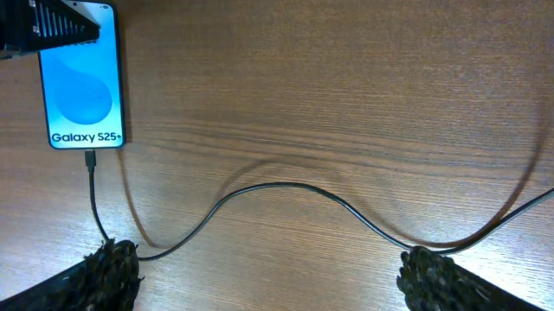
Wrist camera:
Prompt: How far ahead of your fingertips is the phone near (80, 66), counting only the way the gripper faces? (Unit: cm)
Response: 24.9cm

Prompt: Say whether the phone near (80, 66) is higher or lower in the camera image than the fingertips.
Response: Higher

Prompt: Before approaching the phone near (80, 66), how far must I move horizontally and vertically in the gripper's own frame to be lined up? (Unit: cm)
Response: Left by 21.8cm, then up by 3.2cm

